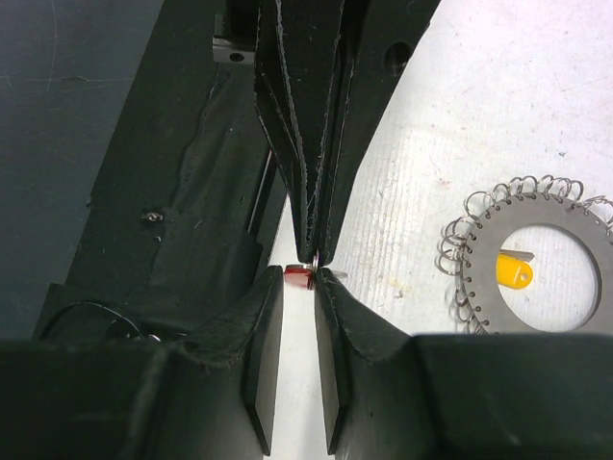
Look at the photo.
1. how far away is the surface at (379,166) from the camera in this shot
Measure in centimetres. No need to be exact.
32 centimetres
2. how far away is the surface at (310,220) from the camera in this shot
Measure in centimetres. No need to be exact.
14 centimetres
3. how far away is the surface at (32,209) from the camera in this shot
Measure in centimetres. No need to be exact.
31 centimetres
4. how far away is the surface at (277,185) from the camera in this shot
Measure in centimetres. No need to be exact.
32 centimetres
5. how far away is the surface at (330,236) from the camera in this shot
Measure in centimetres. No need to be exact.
14 centimetres
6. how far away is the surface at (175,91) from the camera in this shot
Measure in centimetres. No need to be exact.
33 centimetres
